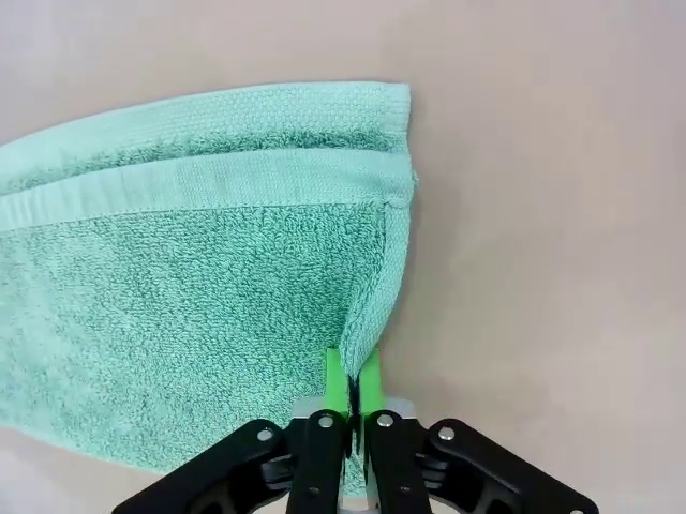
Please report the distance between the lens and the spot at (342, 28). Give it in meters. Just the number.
0.122
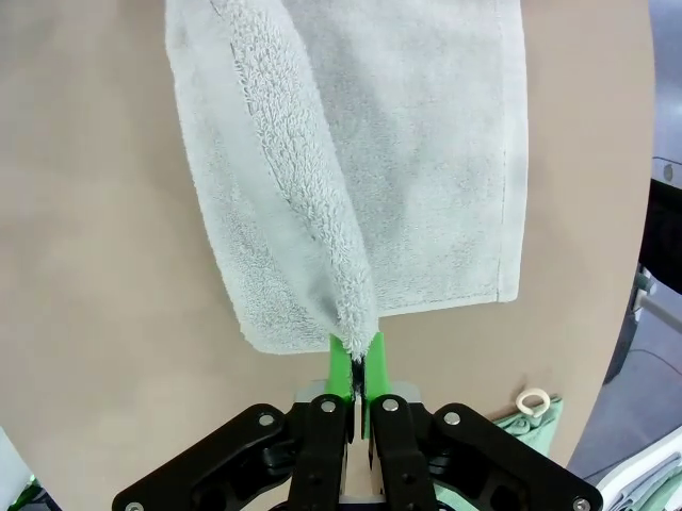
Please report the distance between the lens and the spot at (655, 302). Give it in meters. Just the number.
1.328
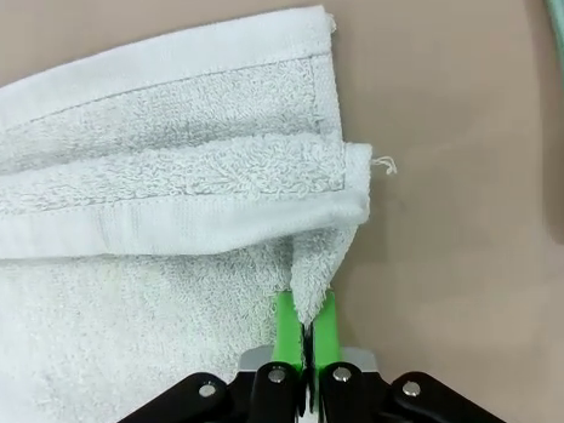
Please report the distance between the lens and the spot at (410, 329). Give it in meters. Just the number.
0.160
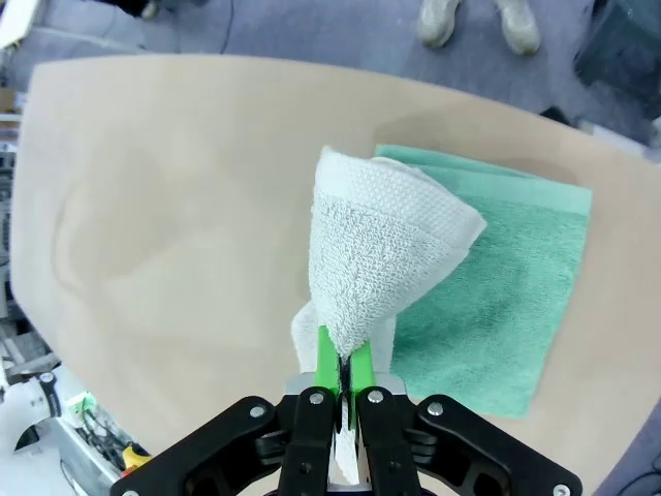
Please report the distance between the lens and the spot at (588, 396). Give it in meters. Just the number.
0.249
